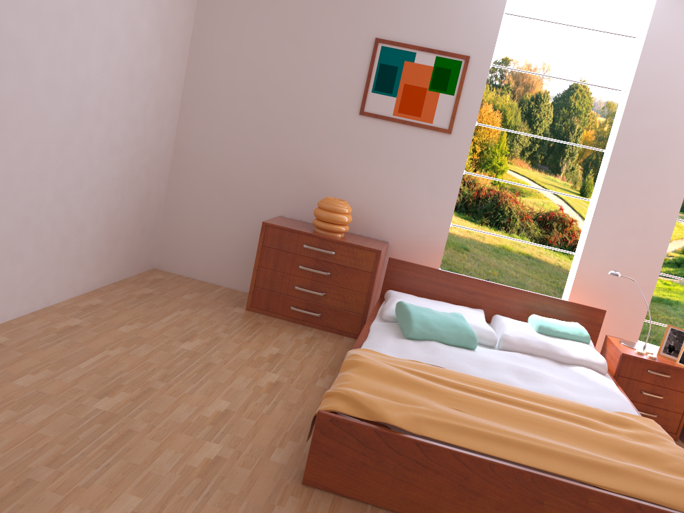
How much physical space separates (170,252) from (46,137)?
1655 millimetres

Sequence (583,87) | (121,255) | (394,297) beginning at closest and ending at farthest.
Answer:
(394,297) → (121,255) → (583,87)

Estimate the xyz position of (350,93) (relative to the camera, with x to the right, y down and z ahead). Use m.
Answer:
(0.06, -1.12, 4.20)

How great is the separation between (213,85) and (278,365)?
7.14ft

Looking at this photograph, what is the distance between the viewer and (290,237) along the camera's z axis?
13.2ft

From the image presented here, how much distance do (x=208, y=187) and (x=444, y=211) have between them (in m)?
1.73

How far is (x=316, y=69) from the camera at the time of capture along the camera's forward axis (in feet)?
13.8

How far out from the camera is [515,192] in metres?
6.13

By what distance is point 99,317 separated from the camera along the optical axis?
3.46 m

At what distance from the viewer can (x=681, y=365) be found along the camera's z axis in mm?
3458

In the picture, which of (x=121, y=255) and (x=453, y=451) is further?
(x=121, y=255)

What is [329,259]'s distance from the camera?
3991 mm

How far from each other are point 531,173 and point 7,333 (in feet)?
15.8

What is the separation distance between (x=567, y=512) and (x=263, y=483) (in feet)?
3.51

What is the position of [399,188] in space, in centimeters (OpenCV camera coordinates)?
(40, -47, 424)

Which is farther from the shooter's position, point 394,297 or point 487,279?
point 487,279

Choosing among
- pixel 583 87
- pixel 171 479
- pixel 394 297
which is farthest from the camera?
pixel 583 87

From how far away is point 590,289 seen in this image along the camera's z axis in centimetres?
412

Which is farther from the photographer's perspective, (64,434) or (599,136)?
(599,136)

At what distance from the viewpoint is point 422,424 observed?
7.36 ft

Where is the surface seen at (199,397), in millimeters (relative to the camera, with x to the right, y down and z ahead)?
(-646, 638, 2765)

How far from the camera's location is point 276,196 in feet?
14.5

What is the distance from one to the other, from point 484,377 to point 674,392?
4.40 feet
